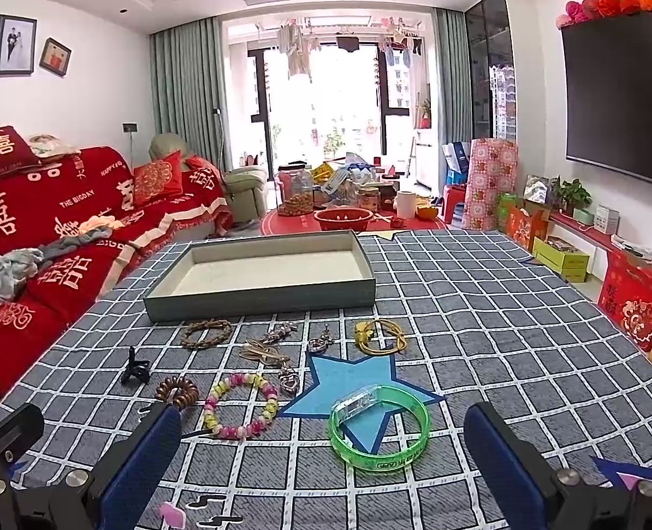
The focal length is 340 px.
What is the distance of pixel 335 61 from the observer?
411.6 centimetres

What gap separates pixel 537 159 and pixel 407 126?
2582mm

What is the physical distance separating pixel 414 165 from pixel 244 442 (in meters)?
4.86

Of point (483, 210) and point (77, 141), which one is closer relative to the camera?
point (77, 141)

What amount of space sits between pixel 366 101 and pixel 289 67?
1.20m

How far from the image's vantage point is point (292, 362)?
30.6cm

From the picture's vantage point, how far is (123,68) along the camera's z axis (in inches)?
93.60

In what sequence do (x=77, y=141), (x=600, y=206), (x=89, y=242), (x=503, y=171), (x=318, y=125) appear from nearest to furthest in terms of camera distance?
(x=89, y=242) → (x=600, y=206) → (x=77, y=141) → (x=503, y=171) → (x=318, y=125)

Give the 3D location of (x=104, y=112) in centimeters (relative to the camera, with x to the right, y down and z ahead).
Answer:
(-183.8, -137.0, 218.5)

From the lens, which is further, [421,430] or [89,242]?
[89,242]

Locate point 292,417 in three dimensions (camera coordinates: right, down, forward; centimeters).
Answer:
(-2.6, 11.7, 24.0)

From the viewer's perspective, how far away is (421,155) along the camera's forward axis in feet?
14.35

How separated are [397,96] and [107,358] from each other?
5.00m

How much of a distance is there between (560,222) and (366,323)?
2.22 meters

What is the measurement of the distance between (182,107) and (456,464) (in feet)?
12.60

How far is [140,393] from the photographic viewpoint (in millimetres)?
266

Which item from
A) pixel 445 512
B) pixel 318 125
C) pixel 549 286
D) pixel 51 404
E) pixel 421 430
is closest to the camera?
pixel 445 512

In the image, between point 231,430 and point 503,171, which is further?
point 503,171

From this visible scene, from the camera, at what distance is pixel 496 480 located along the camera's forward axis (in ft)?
0.23

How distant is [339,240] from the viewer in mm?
579

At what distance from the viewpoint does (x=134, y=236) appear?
131.3 centimetres

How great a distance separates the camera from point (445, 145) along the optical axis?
3.14 metres

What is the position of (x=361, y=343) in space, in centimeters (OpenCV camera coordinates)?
(3.5, 7.6, 32.0)
